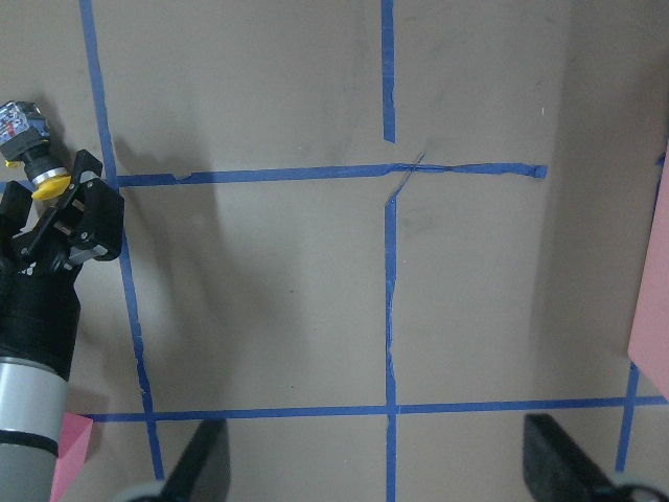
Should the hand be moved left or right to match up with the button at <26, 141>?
left
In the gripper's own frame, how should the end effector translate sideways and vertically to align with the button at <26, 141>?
26cm to the left / 12cm up
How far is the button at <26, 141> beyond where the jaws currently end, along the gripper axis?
23cm
